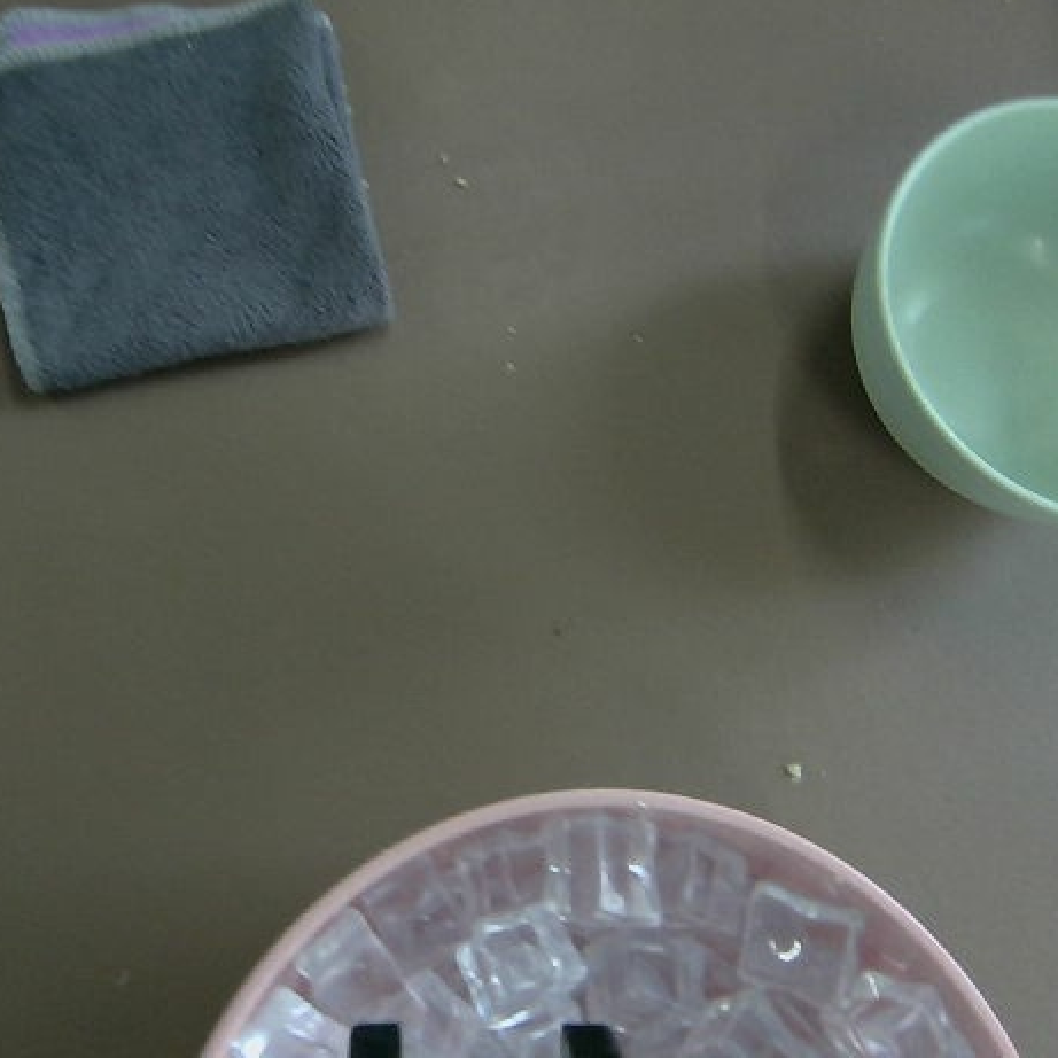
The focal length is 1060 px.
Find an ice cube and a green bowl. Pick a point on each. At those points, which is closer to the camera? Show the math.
Ice cube: pixel (797, 948), depth ≈ 25.4 cm
Green bowl: pixel (988, 299), depth ≈ 36.3 cm
Comparison: 25.4 < 36.3
Closer: ice cube
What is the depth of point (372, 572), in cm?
34.2
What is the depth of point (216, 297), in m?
0.344
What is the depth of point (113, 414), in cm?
34.7
